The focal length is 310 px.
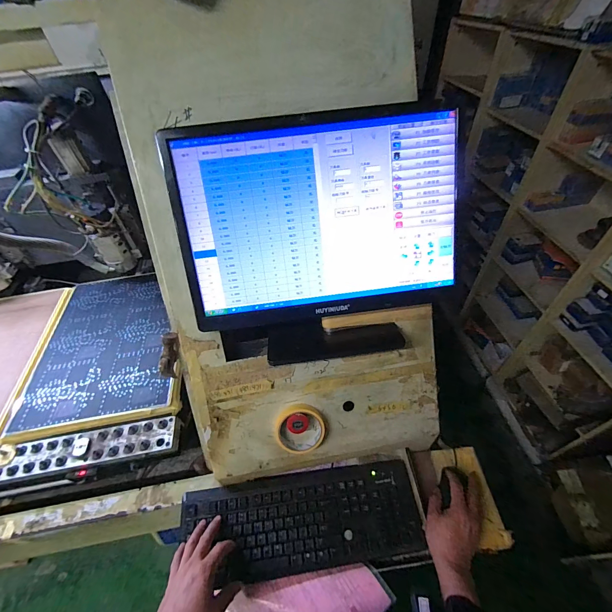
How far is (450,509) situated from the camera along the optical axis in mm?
568

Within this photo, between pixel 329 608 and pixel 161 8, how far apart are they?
3.084 ft

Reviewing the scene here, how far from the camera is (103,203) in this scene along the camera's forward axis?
3.018 feet

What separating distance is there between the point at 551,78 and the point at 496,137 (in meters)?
0.259

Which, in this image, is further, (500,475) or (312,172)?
(500,475)

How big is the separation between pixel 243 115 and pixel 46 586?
1.978 meters

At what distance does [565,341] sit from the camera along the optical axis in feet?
4.061

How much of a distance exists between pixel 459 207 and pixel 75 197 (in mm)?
1729

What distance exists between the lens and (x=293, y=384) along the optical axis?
1.850 ft

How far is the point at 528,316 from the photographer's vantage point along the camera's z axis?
1478 mm

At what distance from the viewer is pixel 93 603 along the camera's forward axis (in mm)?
1257

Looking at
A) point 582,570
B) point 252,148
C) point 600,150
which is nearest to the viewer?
point 252,148

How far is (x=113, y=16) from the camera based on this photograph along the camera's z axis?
1.387ft

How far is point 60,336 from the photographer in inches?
36.17

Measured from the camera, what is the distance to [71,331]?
92.9 centimetres

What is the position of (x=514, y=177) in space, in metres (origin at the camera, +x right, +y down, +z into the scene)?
(0.912, -0.562, 1.348)

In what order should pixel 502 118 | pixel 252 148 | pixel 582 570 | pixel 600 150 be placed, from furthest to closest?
pixel 502 118, pixel 582 570, pixel 600 150, pixel 252 148

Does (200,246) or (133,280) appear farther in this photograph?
(133,280)

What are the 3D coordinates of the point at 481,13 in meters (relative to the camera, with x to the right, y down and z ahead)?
(0.792, -1.315, 1.384)

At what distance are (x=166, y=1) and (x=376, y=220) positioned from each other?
0.418 meters

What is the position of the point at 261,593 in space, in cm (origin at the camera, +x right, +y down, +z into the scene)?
(-7.5, 49.2, 52.6)

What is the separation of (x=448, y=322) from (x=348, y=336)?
154.9 centimetres

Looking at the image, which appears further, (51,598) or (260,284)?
(51,598)
